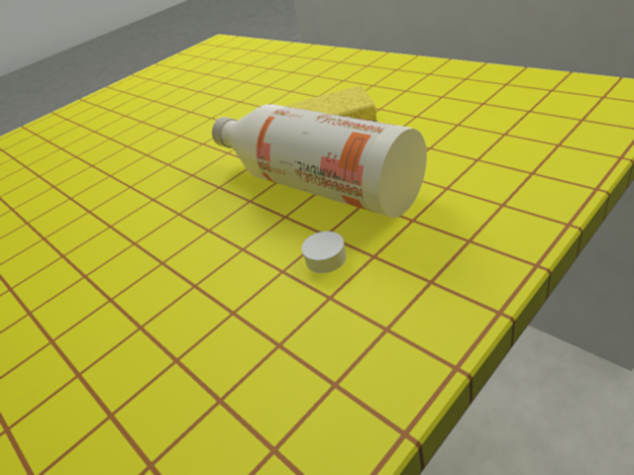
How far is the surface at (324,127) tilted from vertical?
77°.
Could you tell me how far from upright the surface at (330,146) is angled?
50°.
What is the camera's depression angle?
38°.
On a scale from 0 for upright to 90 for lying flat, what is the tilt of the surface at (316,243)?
90°.
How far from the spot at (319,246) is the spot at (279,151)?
97 millimeters.
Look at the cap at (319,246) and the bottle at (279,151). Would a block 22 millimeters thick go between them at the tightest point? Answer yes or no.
Yes.
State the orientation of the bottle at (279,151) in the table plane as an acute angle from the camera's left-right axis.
39°.
